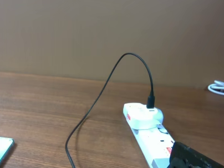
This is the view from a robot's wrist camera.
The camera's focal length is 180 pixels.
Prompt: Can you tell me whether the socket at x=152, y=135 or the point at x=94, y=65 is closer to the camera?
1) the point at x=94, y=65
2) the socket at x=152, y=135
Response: 2) the socket at x=152, y=135

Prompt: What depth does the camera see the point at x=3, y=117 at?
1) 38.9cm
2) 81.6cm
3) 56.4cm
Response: 1) 38.9cm

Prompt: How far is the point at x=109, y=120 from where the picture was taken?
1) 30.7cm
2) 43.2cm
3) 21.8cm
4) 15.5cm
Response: 2) 43.2cm

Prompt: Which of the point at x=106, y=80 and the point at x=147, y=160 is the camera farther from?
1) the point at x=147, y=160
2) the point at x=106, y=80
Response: 2) the point at x=106, y=80

